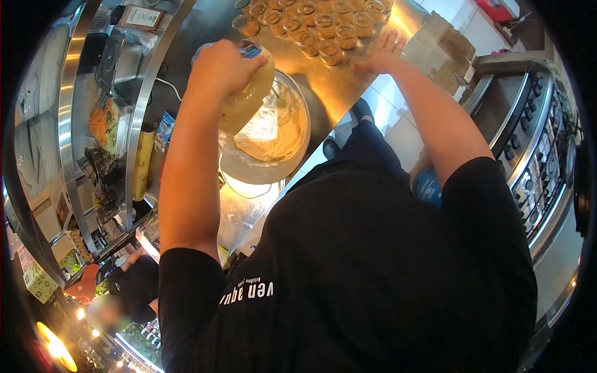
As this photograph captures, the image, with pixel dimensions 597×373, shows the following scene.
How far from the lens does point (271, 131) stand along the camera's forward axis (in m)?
0.53

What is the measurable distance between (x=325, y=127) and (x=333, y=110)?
60 millimetres

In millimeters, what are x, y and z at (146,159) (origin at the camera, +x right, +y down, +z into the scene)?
(-716, -139, 698)

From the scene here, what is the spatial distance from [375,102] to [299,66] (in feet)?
2.76

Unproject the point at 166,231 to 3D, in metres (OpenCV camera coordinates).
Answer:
(-0.207, 0.068, 0.249)

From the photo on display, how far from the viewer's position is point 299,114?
1.651ft

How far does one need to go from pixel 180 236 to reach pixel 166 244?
0.110 ft

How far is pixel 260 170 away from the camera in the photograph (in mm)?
566

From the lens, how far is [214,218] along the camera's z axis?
0.31m

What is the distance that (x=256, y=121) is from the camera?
532mm

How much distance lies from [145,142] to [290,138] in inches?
26.76

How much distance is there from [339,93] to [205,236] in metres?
0.49

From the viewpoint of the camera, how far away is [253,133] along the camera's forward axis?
1.817ft

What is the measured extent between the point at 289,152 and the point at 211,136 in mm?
313

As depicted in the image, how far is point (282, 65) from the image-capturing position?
0.49 m

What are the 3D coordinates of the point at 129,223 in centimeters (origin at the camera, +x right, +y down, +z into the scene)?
(-82.7, 17.0, 66.3)

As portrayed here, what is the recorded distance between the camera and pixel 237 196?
70.5cm

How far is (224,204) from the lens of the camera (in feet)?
2.42
